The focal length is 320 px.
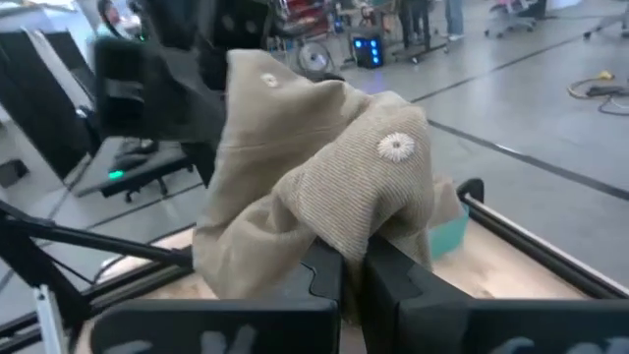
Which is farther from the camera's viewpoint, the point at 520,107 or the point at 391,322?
the point at 520,107

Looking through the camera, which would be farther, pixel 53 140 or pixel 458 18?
pixel 458 18

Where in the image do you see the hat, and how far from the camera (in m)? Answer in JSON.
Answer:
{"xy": [314, 187], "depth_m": 0.093}

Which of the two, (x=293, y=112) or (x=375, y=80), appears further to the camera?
(x=375, y=80)

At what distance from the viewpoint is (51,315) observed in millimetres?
528

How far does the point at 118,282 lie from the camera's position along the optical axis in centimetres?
63.3

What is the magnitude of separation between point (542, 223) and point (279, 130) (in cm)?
192.4

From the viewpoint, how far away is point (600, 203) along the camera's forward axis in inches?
65.14

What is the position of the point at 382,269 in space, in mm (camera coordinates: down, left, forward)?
(20, -15, 71)

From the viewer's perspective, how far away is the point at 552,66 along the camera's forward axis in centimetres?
340.5

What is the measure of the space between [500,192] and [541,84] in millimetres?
1923

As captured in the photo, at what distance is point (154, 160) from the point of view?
1.05 m

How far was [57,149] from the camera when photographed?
11.380 feet

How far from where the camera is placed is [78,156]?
373.8 cm

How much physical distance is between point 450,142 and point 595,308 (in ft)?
9.10

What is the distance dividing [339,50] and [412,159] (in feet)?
17.99

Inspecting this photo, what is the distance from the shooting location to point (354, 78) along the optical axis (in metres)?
4.78

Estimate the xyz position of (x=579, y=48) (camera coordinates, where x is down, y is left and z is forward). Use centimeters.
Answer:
(-150.3, -303.4, 361.7)
